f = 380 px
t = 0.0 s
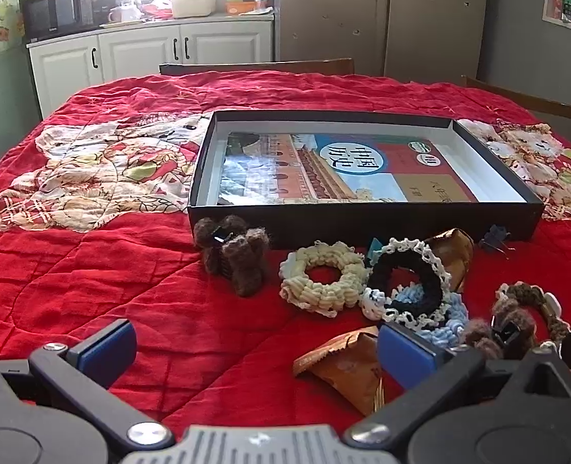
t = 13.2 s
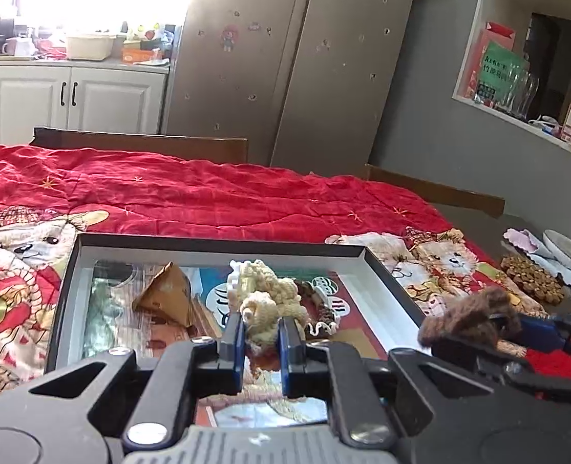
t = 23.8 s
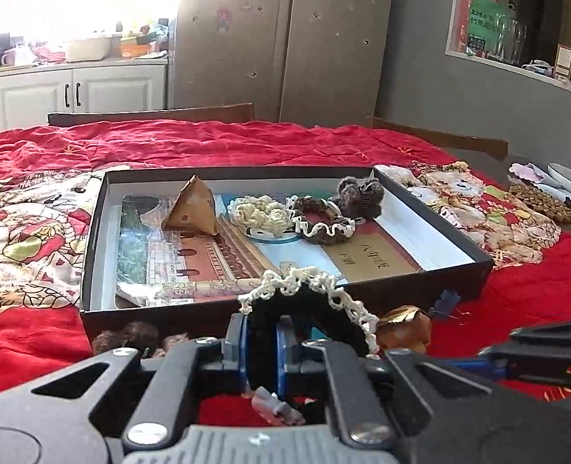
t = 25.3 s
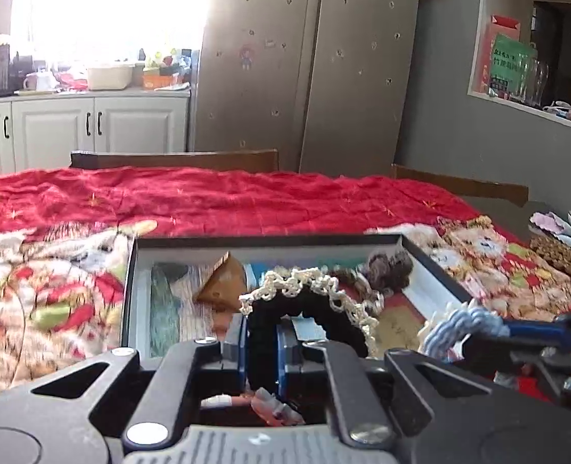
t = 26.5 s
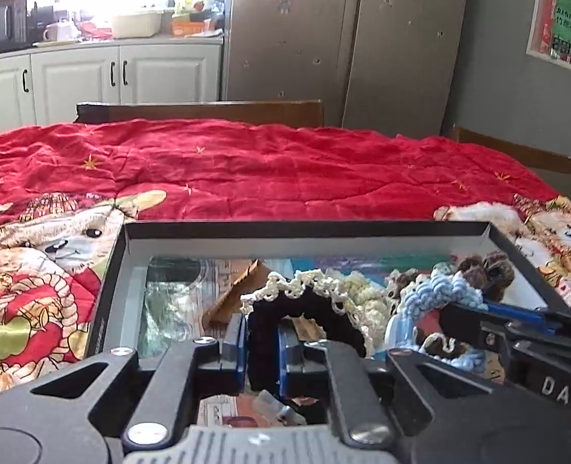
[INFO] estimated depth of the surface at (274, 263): 28.1 cm
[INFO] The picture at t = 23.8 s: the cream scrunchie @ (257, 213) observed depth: 32.8 cm
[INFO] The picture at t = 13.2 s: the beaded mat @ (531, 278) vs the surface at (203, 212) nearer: the surface at (203, 212)
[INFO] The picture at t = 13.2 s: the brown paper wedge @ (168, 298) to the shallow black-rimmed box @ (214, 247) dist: 9.5 cm
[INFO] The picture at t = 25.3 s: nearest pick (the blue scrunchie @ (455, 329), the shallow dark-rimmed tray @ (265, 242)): the blue scrunchie
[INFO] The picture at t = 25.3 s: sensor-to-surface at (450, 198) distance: 73.0 cm
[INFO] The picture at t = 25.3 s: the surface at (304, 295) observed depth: 14.3 cm
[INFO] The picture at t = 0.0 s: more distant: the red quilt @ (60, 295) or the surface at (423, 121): the surface at (423, 121)
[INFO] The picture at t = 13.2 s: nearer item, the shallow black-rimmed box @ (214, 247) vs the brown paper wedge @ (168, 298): the brown paper wedge
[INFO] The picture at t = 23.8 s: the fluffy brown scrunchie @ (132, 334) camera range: 18.4 cm
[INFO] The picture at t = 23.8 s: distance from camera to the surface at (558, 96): 85.9 cm
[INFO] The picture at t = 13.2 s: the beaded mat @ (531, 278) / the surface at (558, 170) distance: 51.9 cm
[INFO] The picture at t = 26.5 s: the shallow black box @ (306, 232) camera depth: 28.4 cm
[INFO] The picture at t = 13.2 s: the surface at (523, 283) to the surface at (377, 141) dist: 127.2 cm
